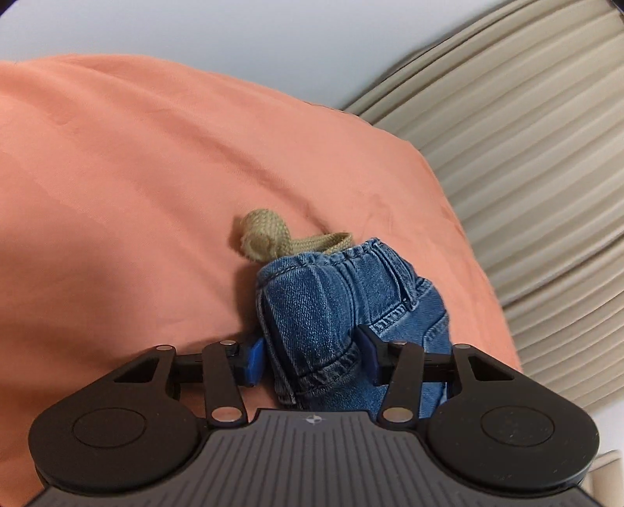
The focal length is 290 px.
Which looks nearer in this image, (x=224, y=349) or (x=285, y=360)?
(x=224, y=349)

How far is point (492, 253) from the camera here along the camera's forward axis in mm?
1148

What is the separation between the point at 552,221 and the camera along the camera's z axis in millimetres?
1004

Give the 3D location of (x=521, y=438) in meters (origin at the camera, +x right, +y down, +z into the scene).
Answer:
(0.045, 0.039, 0.043)

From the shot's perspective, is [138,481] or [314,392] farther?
[314,392]

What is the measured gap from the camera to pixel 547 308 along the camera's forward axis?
109.2 cm

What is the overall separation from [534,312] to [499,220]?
1.668 feet

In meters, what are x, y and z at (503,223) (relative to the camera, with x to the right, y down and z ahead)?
(0.834, -0.173, 1.099)

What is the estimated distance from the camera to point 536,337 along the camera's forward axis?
114.8 cm

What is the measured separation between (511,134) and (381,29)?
0.713 m

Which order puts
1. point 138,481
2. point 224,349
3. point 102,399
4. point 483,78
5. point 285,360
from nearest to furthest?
1. point 138,481
2. point 102,399
3. point 224,349
4. point 285,360
5. point 483,78

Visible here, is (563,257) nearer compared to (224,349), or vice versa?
(224,349)

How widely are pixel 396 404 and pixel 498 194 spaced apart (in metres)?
1.326

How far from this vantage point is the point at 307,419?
0.061 metres

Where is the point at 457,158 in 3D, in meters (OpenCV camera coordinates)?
(0.618, -0.451, 1.113)

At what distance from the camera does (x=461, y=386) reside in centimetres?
6.7

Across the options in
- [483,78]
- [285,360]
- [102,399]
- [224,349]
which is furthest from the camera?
[483,78]

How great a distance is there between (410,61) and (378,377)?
4.723 feet

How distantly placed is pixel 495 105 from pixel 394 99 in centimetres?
47.7

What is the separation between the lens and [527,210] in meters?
1.042

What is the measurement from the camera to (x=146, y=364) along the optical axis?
0.081 metres

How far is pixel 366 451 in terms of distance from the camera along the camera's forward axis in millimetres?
50

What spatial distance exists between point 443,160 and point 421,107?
0.263 metres
